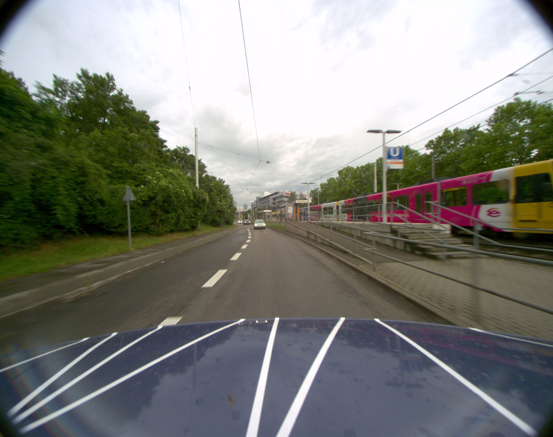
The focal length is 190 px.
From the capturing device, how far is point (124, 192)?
36.0 ft

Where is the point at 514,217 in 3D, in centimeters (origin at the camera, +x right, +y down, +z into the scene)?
(1068, -15, 875)

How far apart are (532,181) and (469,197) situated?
2356mm

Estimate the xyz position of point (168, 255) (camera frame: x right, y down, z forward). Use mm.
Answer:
(-5193, 1649, 9254)

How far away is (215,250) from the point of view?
1097 centimetres

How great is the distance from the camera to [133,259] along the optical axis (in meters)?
8.28

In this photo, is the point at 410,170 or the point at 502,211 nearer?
the point at 502,211

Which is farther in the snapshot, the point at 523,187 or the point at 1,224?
the point at 523,187

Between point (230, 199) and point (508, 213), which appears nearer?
point (508, 213)

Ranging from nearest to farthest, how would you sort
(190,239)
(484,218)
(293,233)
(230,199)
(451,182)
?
(484,218), (451,182), (190,239), (293,233), (230,199)

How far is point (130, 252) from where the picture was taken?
9431 mm

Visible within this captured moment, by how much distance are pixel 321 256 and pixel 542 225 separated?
9.11 meters

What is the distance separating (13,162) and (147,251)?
5.46 meters

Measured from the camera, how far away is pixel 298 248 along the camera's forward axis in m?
10.3

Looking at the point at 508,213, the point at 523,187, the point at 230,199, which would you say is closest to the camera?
the point at 523,187

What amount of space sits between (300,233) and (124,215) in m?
11.4

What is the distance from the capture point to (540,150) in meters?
19.2

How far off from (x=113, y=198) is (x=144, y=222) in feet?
7.04

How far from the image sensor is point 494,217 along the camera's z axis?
944cm

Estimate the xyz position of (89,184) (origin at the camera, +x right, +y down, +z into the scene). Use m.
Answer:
(-7.41, -1.42, 7.63)

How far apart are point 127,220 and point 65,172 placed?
10.2 ft

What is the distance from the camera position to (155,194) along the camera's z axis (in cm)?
1200

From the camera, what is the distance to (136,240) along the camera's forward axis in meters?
11.9
